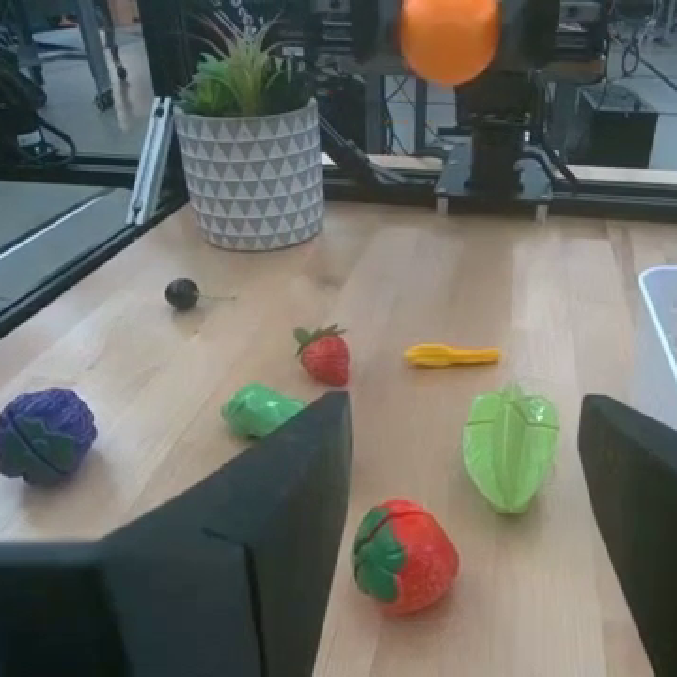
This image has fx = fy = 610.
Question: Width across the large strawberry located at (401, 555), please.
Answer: 0.045m

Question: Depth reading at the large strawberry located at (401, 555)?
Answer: 0.249m

